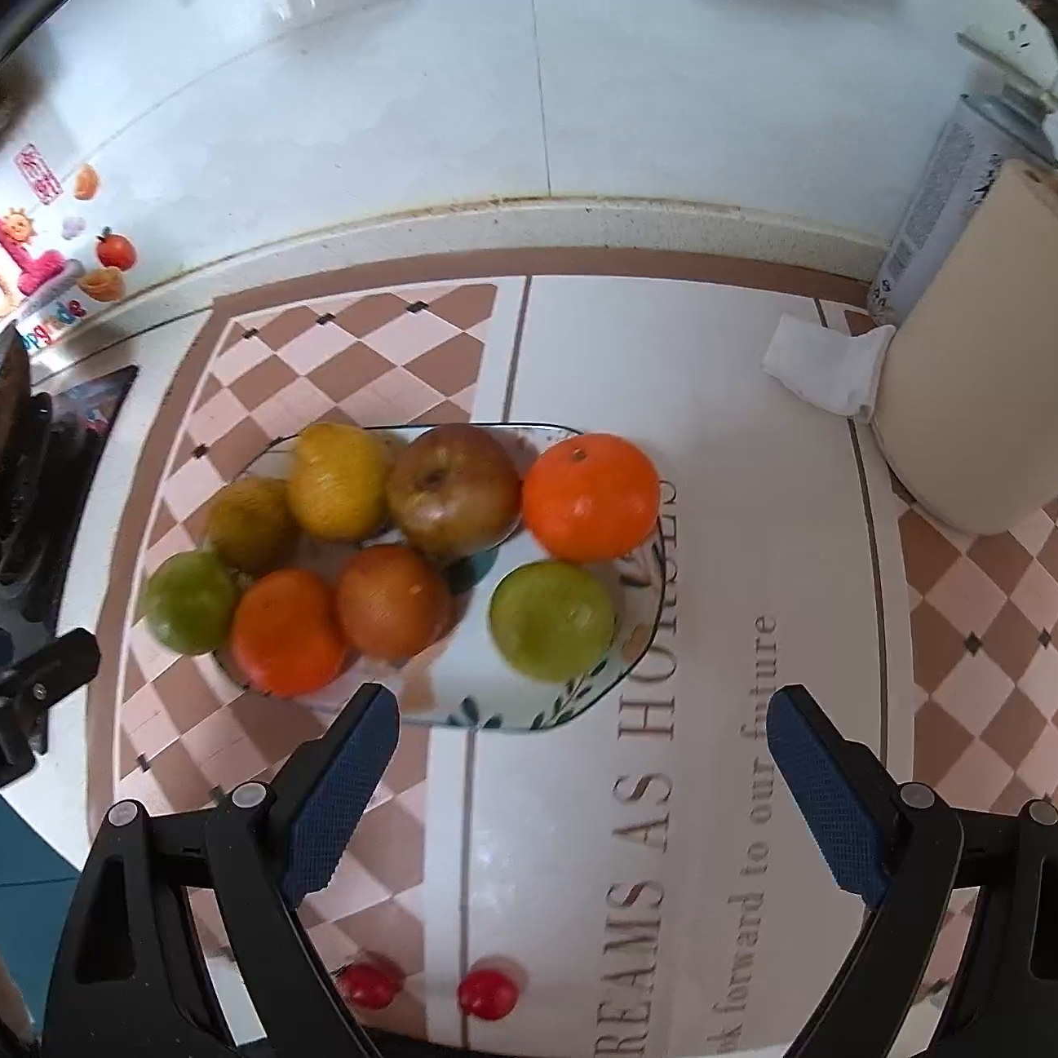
- 10 cm of clearance, enough for the brownish apple seen at 451,489?
- yes
- Of the brownish apple seen at 451,489 and the white cloth seen at 820,365, which is a longer way from the camera?
- the white cloth
- Quick one: depth of the spray can seen at 944,201 (cm)?
- 19.8 cm
